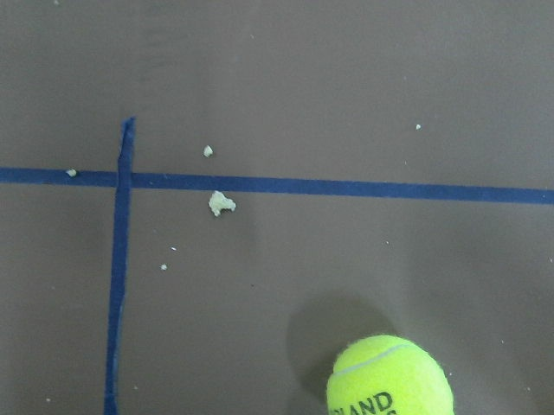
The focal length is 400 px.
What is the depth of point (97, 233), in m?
0.251
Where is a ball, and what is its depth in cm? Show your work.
Pixel: (383, 375)
Edges: (331, 375), (444, 375)
Span in the image = 444 - 331 = 113 px
Real span: about 6.0 cm
Distance from the camera = focal length * real span / span in the image = 400 * 6.0 / 113 = 21.2 cm
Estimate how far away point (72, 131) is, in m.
0.251
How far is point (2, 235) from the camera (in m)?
0.249
